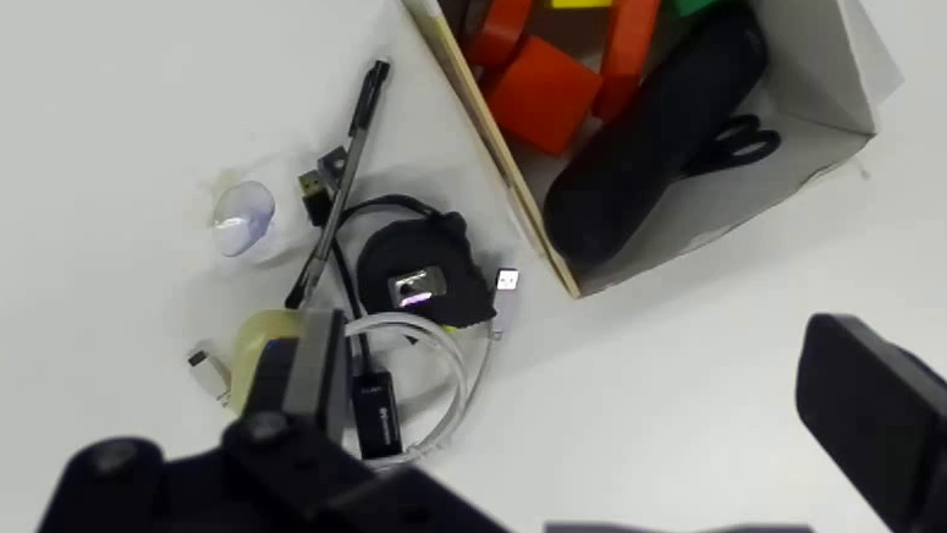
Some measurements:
> Determine the physical width of the long black case at pixel (660, 137). Reply in plain English.
0.045 m, roughly.
> Tell me which of the red tape roll at pixel (505, 1) and the black tape measure at pixel (386, 259) sits nearer to the lens. Reply in plain English.
Closer: the red tape roll
> What's the distance from my viewpoint to the pen at pixel (356, 148)? Reply in plain English.
0.480 m.
> What's the z-distance of the long black case at pixel (660, 137) from the camera? Reply in plain English.
The long black case at pixel (660, 137) sits about 0.427 m away.
